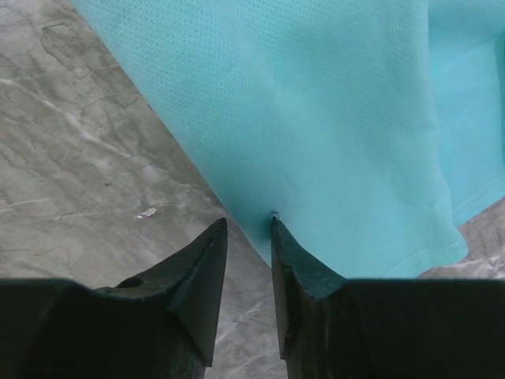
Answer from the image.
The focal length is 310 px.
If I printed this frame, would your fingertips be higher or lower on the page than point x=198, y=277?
higher
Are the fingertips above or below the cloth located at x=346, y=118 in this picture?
below
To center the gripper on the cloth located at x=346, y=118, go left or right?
right
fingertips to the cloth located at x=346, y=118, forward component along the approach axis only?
about 0.032 meters
